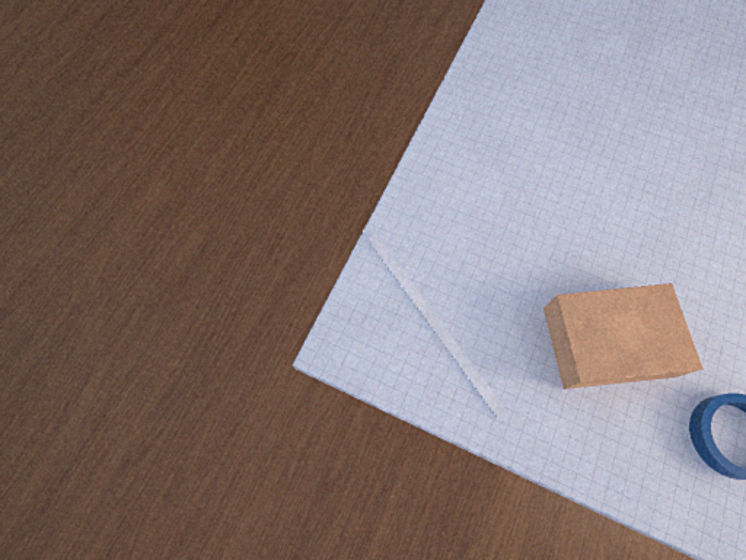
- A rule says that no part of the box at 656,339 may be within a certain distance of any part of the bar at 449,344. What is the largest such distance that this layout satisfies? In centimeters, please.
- 8 centimeters
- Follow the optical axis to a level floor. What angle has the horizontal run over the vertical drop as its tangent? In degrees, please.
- 22 deg
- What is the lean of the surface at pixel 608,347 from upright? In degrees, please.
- 90 deg
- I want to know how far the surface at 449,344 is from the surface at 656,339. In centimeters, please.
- 25 centimeters
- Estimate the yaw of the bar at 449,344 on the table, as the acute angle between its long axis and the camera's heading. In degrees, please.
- 31 deg
